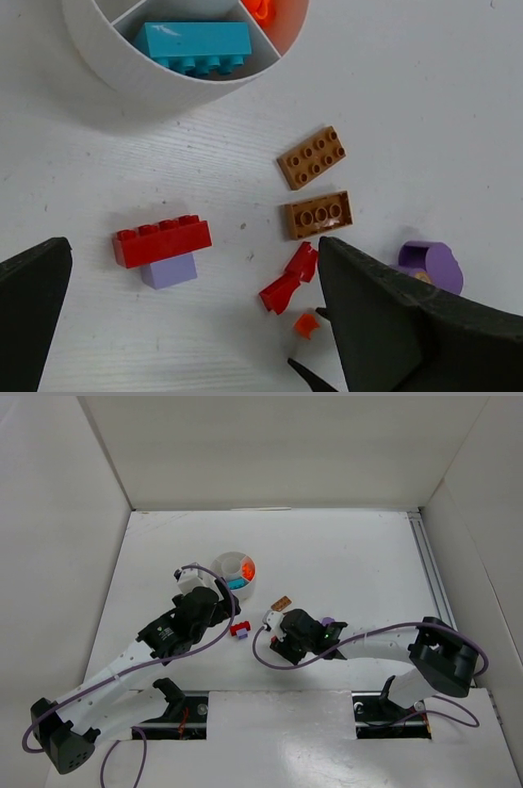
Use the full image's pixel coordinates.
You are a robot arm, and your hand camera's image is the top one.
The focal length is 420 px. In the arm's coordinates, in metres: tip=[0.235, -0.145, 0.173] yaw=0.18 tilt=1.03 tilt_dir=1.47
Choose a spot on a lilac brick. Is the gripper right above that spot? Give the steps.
Lilac brick: pixel (168, 273)
Where the gripper would land: (104, 240)
Gap right in the image ≈ 0.039 m
Gap up in the image ≈ -0.022 m
Image right, in the arm's axes = (cos(yaw), sin(yaw)) = (cos(0.18), sin(0.18)) = (0.984, 0.179)
Image up, in the arm's axes = (-sin(yaw), cos(yaw)) = (-0.179, 0.984)
Move = gap right * image right + gap up * image up = 0.039 * (0.984, 0.179) + (-0.022) * (-0.179, 0.984) = (0.042, -0.015) m
Target = tip + move = (0.235, -0.145) + (0.042, -0.015) = (0.277, -0.160) m
Distance to move = sqrt(0.042^2 + (-0.015)^2) = 0.045 m
Lined up (within 0.02 m)? 0.045 >= 0.02, so no
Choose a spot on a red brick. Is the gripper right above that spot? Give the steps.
Red brick: pixel (163, 241)
Where the gripper would land: (104, 240)
Gap right in the image ≈ 0.035 m
Gap up in the image ≈ 0.000 m
Image right, in the arm's axes = (cos(yaw), sin(yaw)) = (cos(0.18), sin(0.18)) = (0.984, 0.179)
Image up, in the arm's axes = (-sin(yaw), cos(yaw)) = (-0.179, 0.984)
Move = gap right * image right + gap up * image up = 0.035 * (0.984, 0.179) + 0.000 * (-0.179, 0.984) = (0.034, 0.006) m
Target = tip + move = (0.235, -0.145) + (0.034, 0.006) = (0.269, -0.139) m
Distance to move = sqrt(0.034^2 + 0.006^2) = 0.035 m
Lined up (within 0.02 m)? 0.035 >= 0.02, so no
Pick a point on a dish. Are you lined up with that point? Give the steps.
Dish: pixel (109, 57)
Where the gripper would land: (104, 240)
Gap right in the image ≈ -0.012 m
Gap up in the image ≈ 0.105 m
Image right, in the arm's axes = (cos(yaw), sin(yaw)) = (cos(0.18), sin(0.18)) = (0.984, 0.179)
Image up, in the arm's axes = (-sin(yaw), cos(yaw)) = (-0.179, 0.984)
Move = gap right * image right + gap up * image up = -0.012 * (0.984, 0.179) + 0.105 * (-0.179, 0.984) = (-0.031, 0.101) m
Target = tip + move = (0.235, -0.145) + (-0.031, 0.101) = (0.204, -0.044) m
Distance to move = sqrt((-0.031)^2 + 0.101^2) = 0.106 m
Lined up (within 0.02 m)? 0.106 >= 0.02, so no
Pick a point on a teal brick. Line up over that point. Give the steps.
Teal brick: pixel (192, 43)
Where the gripper would land: (104, 240)
Gap right in the image ≈ 0.029 m
Gap up in the image ≈ 0.111 m
Image right, in the arm's axes = (cos(yaw), sin(yaw)) = (cos(0.18), sin(0.18)) = (0.984, 0.179)
Image up, in the arm's axes = (-sin(yaw), cos(yaw)) = (-0.179, 0.984)
Move = gap right * image right + gap up * image up = 0.029 * (0.984, 0.179) + 0.111 * (-0.179, 0.984) = (0.009, 0.114) m
Target = tip + move = (0.235, -0.145) + (0.009, 0.114) = (0.244, -0.031) m
Distance to move = sqrt(0.009^2 + 0.114^2) = 0.114 m
Lined up already (within 0.02 m)? 0.114 >= 0.02, so no
